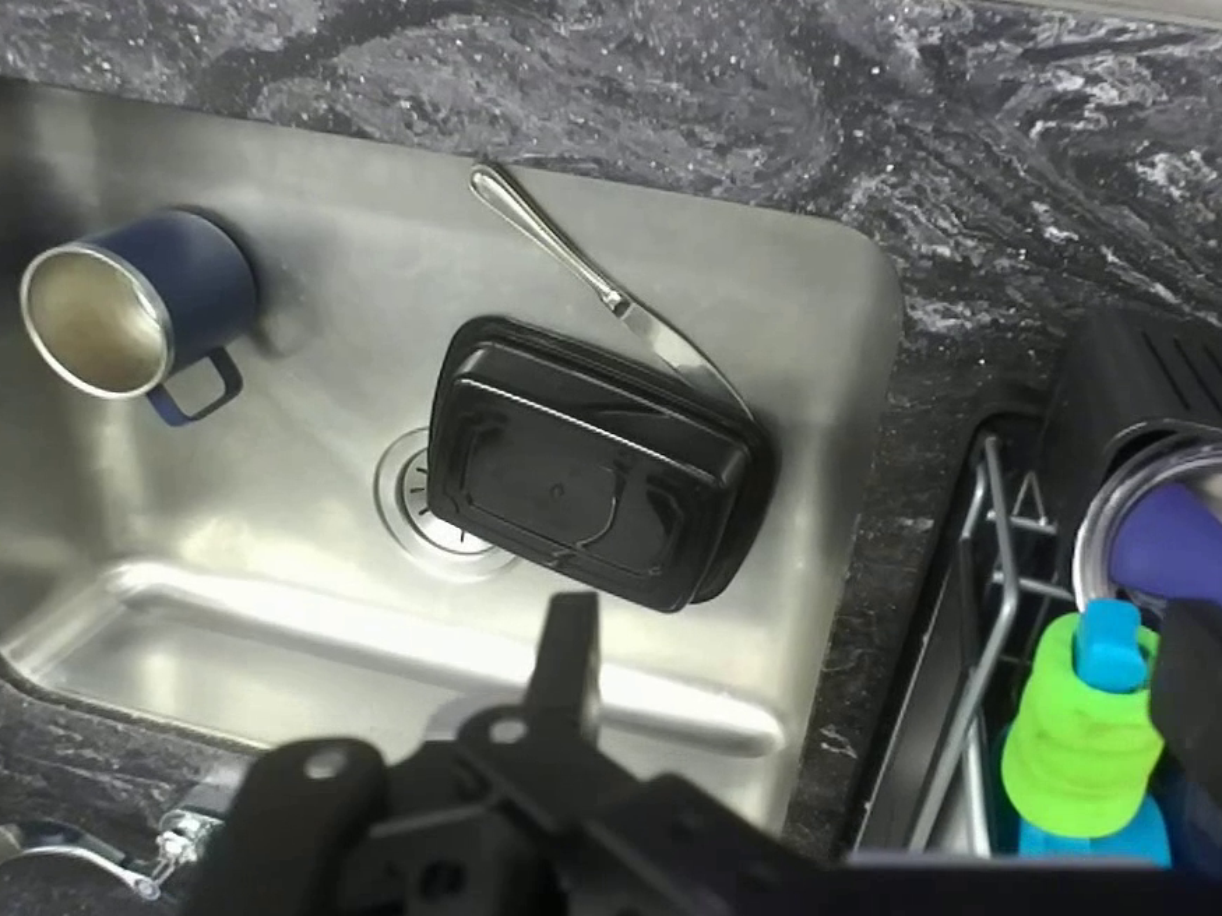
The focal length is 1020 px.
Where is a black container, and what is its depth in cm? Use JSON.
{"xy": [581, 488], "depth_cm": 64.6}
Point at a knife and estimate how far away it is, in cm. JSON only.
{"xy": [624, 302], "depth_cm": 61.4}
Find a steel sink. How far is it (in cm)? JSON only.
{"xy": [331, 602], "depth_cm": 77.7}
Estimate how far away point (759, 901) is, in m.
0.08
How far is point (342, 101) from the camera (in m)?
0.45
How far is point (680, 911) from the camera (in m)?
0.08
